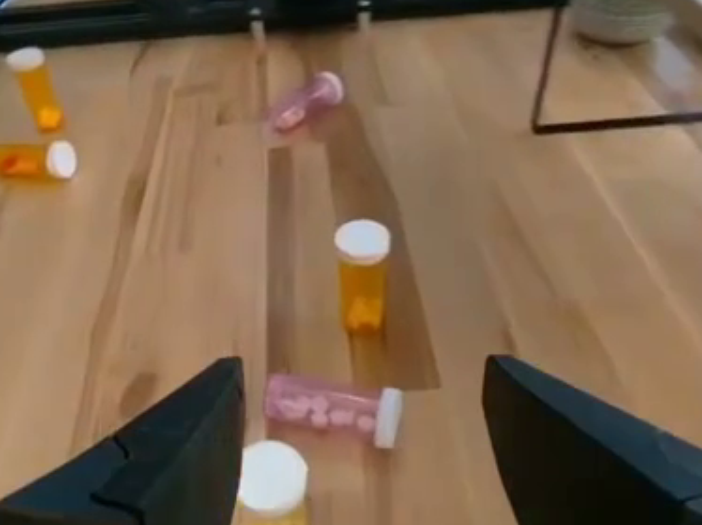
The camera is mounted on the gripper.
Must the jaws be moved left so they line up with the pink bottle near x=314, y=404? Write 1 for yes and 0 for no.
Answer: 1
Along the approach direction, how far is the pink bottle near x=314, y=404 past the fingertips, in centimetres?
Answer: roughly 15.6 centimetres
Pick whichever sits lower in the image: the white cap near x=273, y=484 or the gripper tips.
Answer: the white cap near x=273, y=484
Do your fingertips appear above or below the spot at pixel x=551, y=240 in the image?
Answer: below
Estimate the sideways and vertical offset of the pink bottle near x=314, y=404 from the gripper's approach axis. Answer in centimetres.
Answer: 1.2 centimetres left, 10.4 centimetres down
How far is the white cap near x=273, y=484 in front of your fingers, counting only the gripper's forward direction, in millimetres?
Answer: roughly 75 millimetres
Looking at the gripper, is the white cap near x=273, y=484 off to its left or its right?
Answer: left
